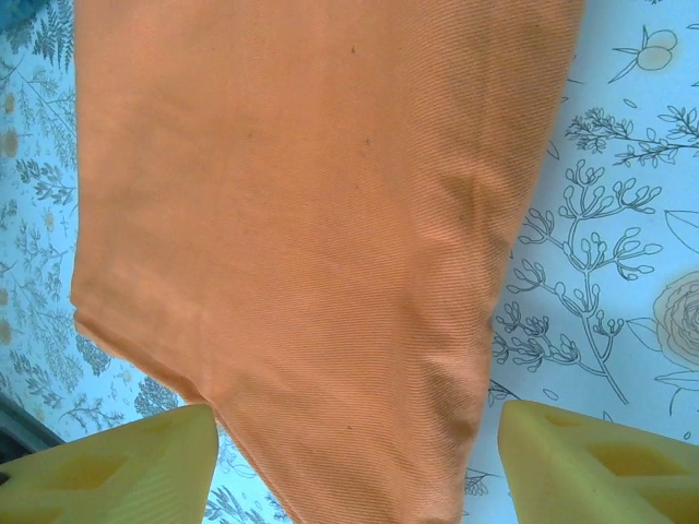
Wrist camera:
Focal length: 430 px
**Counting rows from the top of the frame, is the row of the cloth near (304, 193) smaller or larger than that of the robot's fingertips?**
smaller

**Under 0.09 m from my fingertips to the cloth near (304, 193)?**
no

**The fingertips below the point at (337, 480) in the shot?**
no

